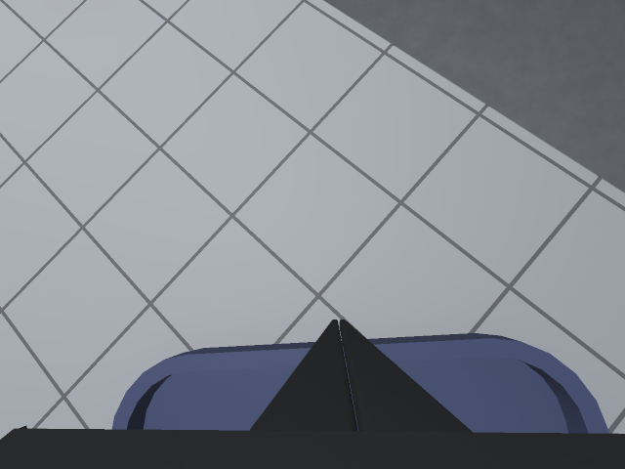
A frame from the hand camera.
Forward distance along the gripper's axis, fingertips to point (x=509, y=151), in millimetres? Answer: 26 millimetres.
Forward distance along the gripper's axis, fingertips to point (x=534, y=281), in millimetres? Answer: 7 millimetres.
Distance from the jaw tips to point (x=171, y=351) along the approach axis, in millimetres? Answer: 12 millimetres.
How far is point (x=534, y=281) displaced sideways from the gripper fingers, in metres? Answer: Right 0.076 metres.
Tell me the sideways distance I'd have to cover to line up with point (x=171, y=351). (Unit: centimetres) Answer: Left 6.9 centimetres.
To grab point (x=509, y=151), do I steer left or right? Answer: Right.
